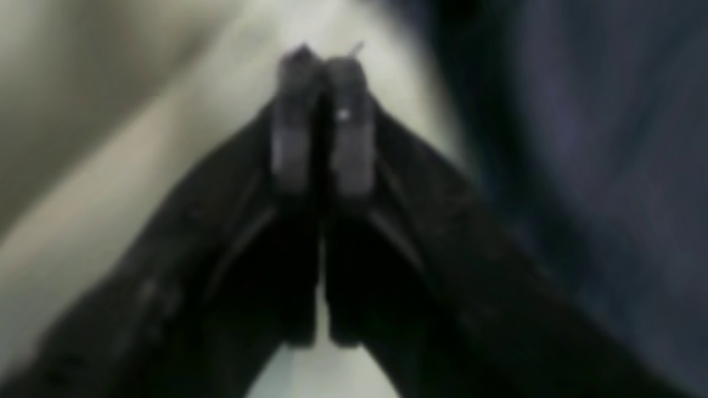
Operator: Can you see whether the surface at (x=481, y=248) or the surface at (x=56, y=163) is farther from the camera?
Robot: surface at (x=56, y=163)
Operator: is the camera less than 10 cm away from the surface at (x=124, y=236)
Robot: No.
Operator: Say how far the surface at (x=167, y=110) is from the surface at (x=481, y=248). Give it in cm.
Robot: 8.2
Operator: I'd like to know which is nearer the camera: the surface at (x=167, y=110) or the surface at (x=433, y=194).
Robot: surface at (x=433, y=194)
